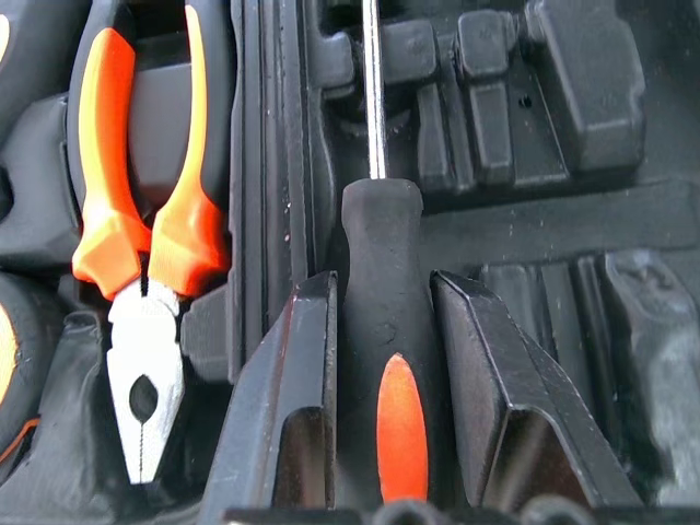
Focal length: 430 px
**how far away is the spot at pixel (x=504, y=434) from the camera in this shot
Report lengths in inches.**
around 2 in

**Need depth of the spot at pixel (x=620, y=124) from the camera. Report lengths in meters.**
around 0.10 m

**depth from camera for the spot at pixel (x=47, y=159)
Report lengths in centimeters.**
around 13 cm

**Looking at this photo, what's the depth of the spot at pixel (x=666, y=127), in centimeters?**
around 11 cm

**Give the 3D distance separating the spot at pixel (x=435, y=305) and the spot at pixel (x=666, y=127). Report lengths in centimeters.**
around 9 cm

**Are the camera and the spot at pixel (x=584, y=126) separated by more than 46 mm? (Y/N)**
Y

